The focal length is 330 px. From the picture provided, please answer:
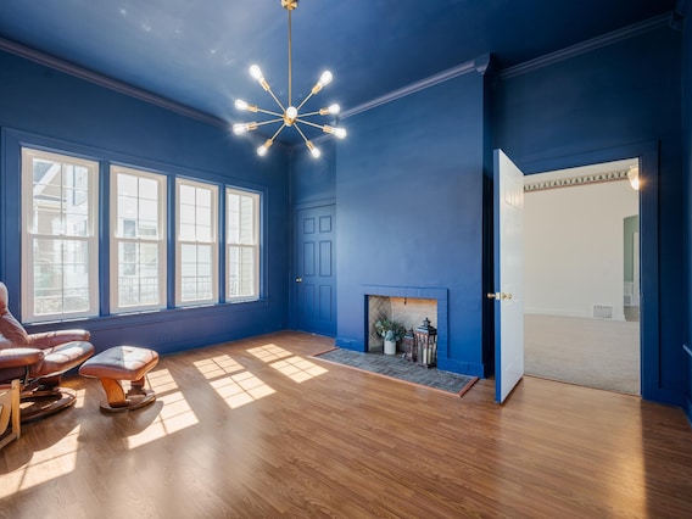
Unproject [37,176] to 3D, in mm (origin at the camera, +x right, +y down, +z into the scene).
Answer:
(-3277, -884, 3356)

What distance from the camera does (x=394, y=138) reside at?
4.26 meters

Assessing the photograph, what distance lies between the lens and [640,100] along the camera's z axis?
311 cm

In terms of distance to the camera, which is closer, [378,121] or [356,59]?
[356,59]

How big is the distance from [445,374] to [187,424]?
2574 mm

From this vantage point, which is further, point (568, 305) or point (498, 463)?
point (568, 305)

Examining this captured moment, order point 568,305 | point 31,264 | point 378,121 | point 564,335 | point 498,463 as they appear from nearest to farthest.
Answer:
point 498,463 < point 31,264 < point 378,121 < point 564,335 < point 568,305

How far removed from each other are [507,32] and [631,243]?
718cm

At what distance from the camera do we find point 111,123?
149 inches

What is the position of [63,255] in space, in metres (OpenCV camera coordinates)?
(-3.12, -0.05, 3.51)

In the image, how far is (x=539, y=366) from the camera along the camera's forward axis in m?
3.98

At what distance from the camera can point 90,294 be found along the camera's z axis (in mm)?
3684

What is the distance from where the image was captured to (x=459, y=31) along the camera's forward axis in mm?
3133

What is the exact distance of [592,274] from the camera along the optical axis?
24.9 ft

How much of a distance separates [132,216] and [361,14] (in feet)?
11.3

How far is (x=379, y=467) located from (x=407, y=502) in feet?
1.01

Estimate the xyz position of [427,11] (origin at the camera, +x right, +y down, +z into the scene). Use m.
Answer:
(0.68, -2.11, 2.87)

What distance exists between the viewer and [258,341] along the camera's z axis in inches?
197

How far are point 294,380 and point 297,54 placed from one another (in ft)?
11.0

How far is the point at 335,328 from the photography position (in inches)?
212

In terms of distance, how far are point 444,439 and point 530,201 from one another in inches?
302

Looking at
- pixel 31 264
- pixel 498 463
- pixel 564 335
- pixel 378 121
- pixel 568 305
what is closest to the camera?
pixel 498 463

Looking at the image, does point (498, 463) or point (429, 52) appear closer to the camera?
point (498, 463)
